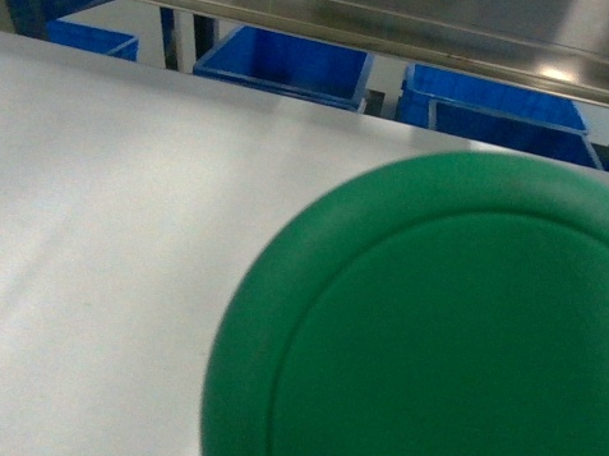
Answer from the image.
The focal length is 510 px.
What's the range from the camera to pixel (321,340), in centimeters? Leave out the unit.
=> 6.9
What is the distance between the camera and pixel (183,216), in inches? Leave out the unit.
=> 15.1
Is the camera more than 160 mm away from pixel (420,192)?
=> nope
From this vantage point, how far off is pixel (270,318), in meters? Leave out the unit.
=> 0.069
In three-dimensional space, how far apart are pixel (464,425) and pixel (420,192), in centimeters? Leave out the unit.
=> 3.3
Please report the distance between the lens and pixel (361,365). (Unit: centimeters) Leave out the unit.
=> 6.9
